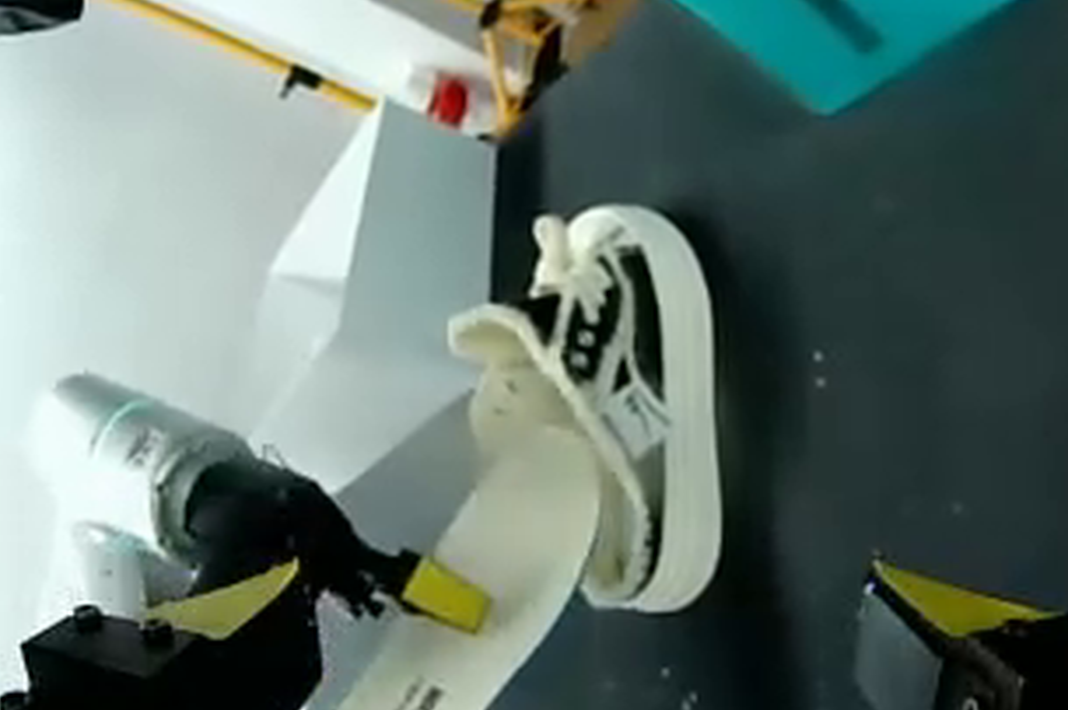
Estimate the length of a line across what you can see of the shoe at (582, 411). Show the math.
Real span: about 13.5 cm
Edges: (474, 416), (712, 405)
Span in the image = sqrt((712 - 474)^2 + (416 - 405)^2) = 238 px
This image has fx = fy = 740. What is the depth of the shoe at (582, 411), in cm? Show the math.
Depth = focal length * real span / span in the image = 740 * 13.5 / 238 = 42.0 cm
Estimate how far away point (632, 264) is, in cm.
44.4
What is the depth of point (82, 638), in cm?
6.7
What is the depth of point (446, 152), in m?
0.744
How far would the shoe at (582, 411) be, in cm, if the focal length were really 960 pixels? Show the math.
Depth = focal length * real span / span in the image = 960 * 13.5 / 238 = 54.5 cm
